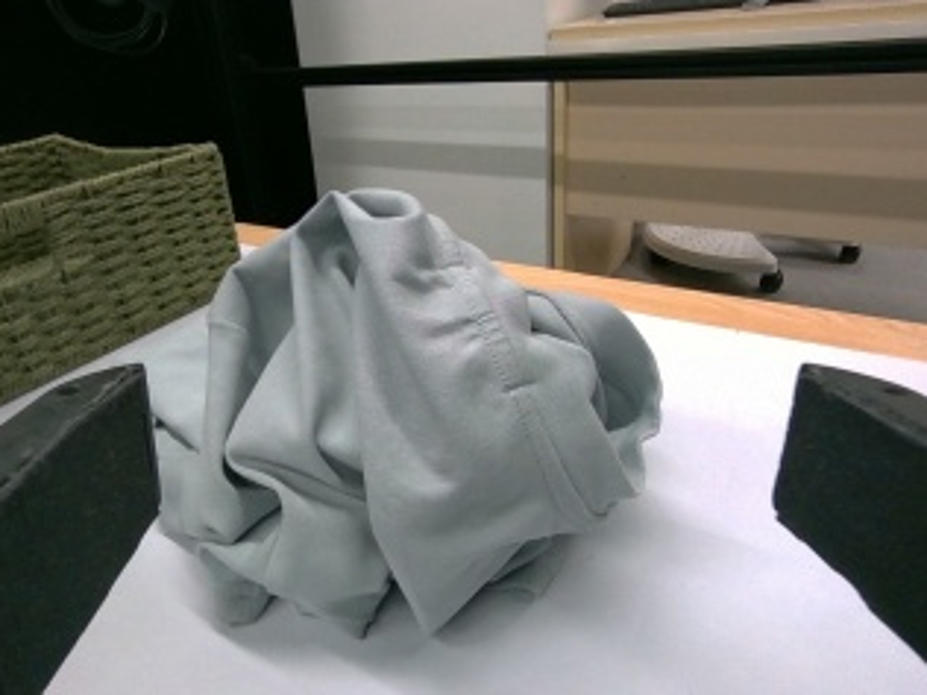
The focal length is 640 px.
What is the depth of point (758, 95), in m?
1.20
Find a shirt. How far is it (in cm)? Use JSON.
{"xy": [403, 400], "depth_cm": 19.4}
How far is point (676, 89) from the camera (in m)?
1.28
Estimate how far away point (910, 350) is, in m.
0.40
